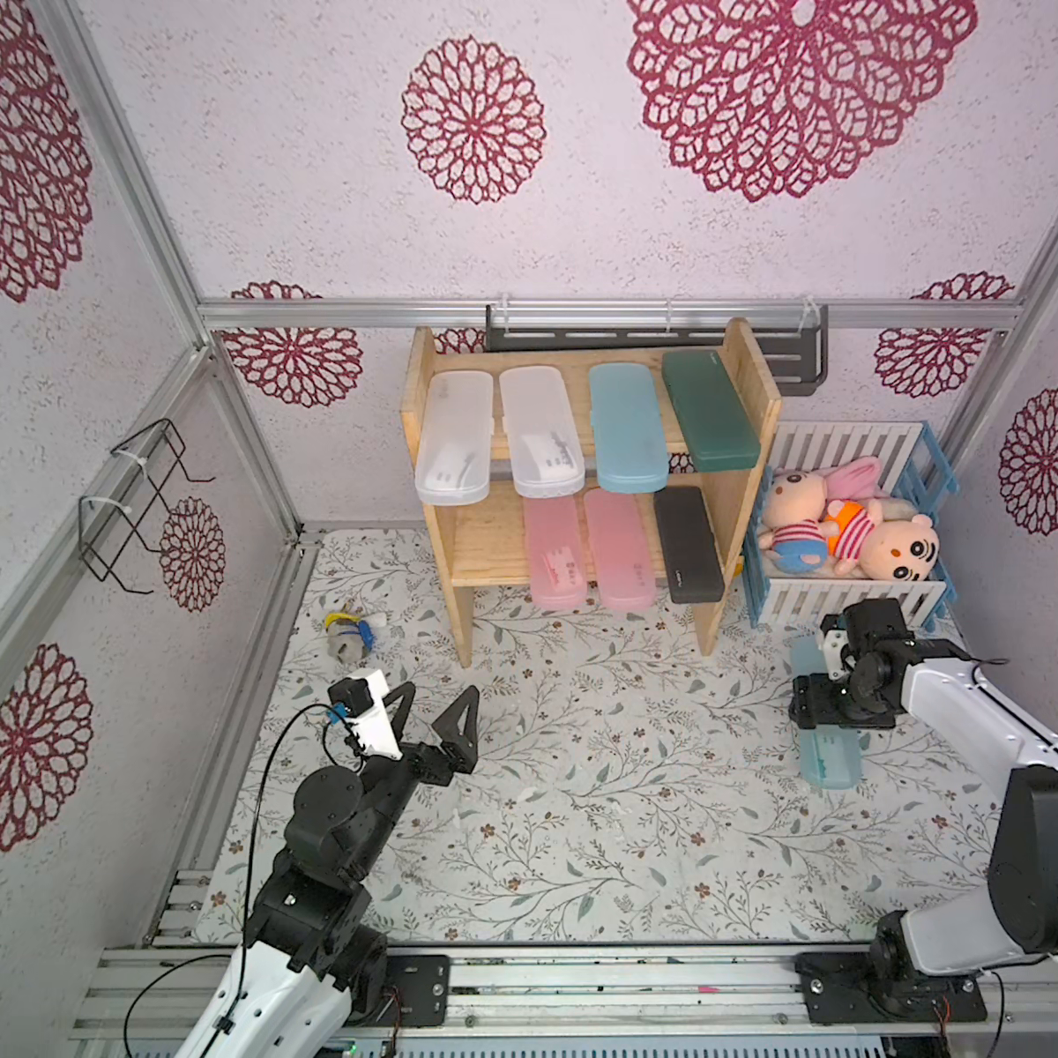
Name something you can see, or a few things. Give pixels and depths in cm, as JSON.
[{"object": "black pencil case", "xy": [691, 555], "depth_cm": 89.6}, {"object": "small toy figure", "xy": [349, 639], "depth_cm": 101.6}]
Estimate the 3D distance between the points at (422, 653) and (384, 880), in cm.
34.8
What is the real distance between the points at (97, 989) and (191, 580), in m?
0.523
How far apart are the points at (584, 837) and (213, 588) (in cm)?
68.6
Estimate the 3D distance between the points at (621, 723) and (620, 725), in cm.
0.3
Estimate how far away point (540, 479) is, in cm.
66.8
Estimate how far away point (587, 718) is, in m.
0.986
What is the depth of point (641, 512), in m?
0.954
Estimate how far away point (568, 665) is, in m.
1.050
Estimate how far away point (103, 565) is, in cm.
73.5
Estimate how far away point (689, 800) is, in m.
0.904
